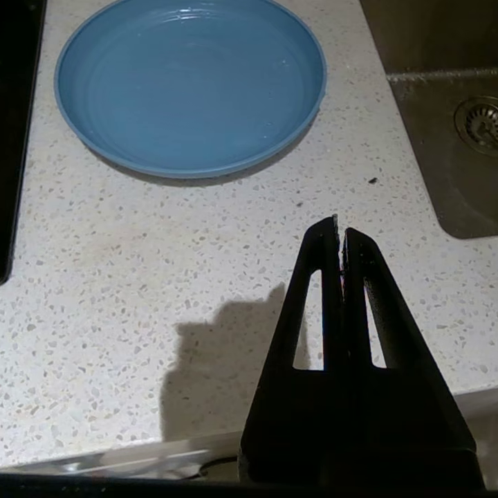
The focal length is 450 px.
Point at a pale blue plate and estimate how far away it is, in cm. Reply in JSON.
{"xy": [191, 77], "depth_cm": 36.9}
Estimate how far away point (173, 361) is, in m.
0.269
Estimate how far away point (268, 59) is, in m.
0.382
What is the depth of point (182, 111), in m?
0.352
